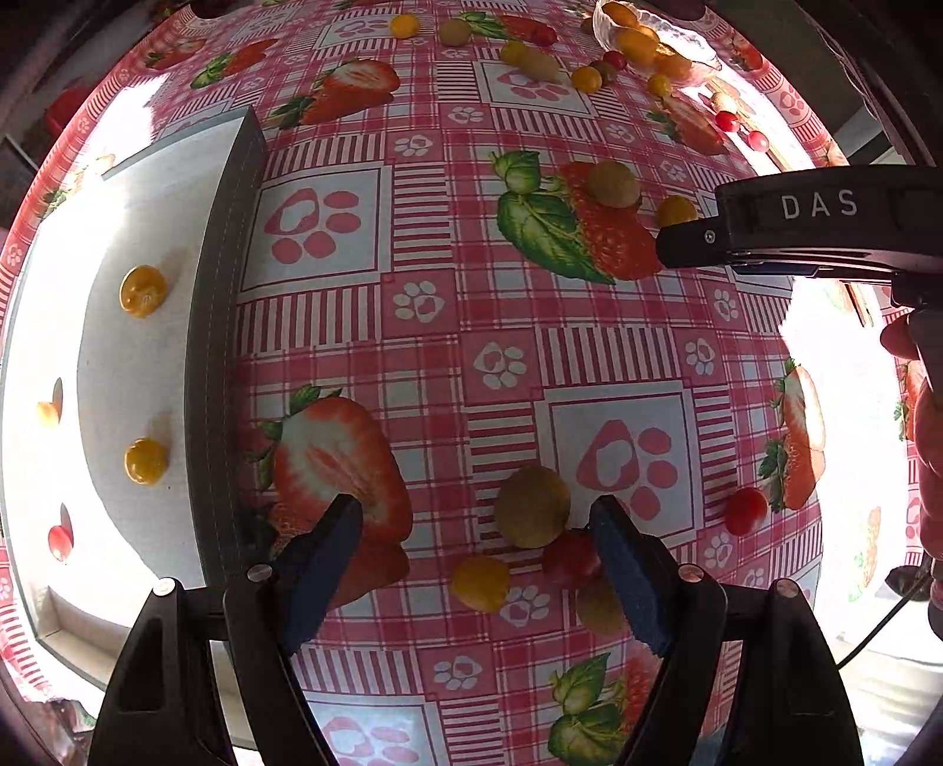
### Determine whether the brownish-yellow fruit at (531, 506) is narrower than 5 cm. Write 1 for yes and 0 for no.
1

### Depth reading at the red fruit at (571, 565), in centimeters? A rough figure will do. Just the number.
11

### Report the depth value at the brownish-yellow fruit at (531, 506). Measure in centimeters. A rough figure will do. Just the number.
11

